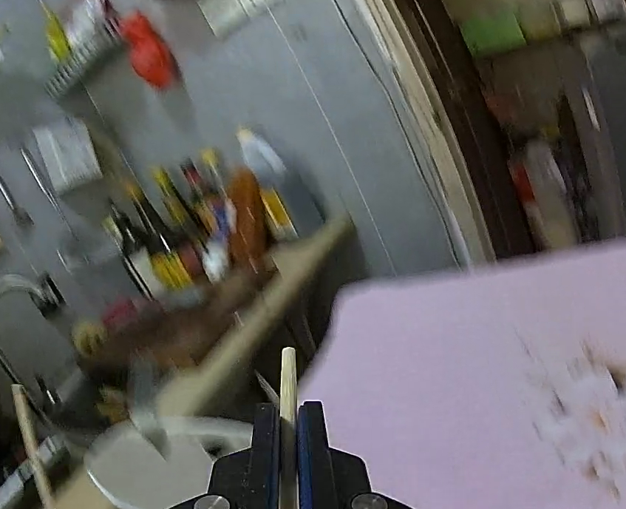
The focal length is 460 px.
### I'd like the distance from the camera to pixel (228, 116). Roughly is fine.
Roughly 0.95 m

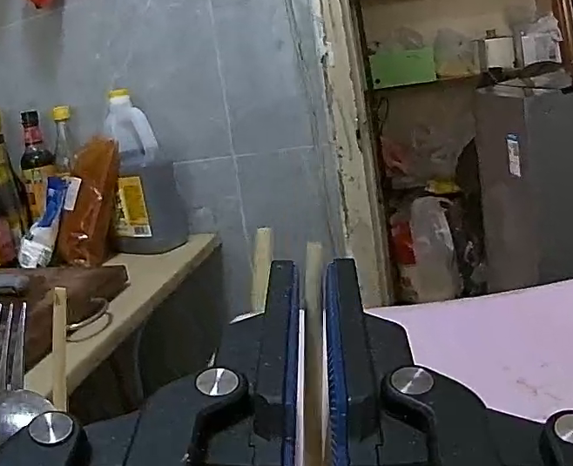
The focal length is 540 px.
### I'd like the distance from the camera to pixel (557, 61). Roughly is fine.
Roughly 1.72 m

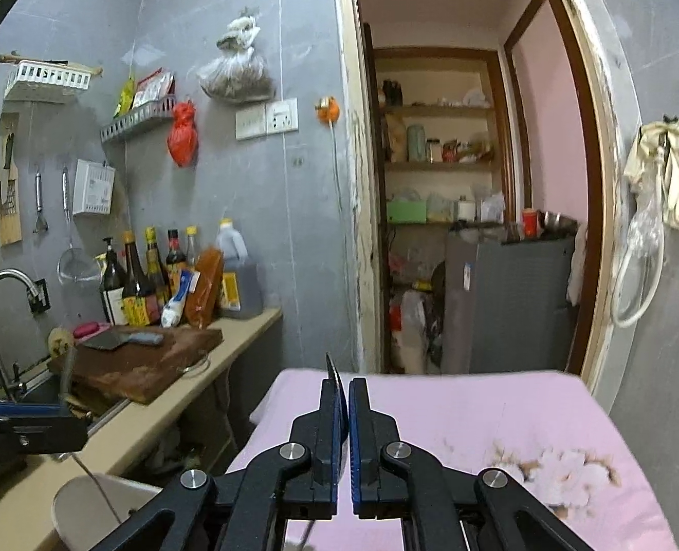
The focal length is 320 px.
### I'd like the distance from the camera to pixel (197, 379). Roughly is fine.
Roughly 0.48 m

